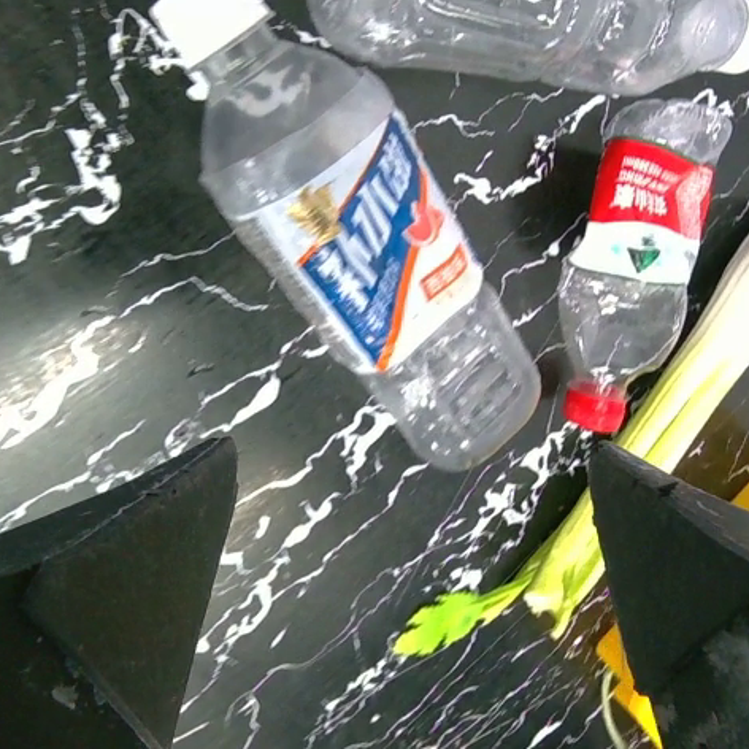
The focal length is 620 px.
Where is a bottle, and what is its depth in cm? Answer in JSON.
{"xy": [324, 186], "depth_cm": 18.6}
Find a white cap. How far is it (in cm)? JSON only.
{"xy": [200, 19], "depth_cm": 17.4}
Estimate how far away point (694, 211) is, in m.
0.309
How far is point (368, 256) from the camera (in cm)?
20.1
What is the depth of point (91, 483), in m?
0.247
